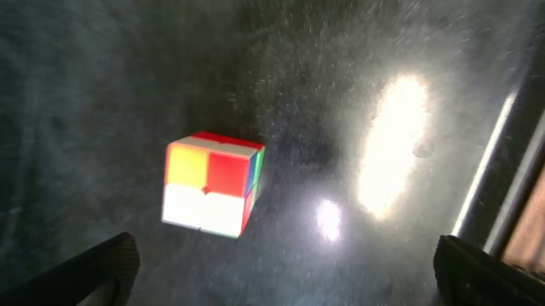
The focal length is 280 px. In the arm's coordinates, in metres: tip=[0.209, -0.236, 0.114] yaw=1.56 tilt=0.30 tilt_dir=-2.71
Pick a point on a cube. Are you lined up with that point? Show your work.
Cube: pixel (215, 161)
Spot straight below the gripper: (293, 162)
Error right in the image: about -0.043 m
Error up in the image: about 0.011 m
Image right, in the arm's axes = (cos(yaw), sin(yaw)) = (cos(1.56), sin(1.56)) = (0.011, 1.000)
Image up, in the arm's axes = (-sin(yaw), cos(yaw)) = (-1.000, 0.011)
Move = error right * image right + error up * image up = -0.043 * (0.011, 1.000) + 0.011 * (-1.000, 0.011) = (-0.011, -0.043) m
New position = tip + move = (0.209, -0.236) + (-0.011, -0.043) = (0.198, -0.279) m
Distance to move = sqrt((-0.011)^2 + (-0.043)^2) = 0.044 m
Lined up (within 0.02 m)? 0.044 >= 0.02, so no
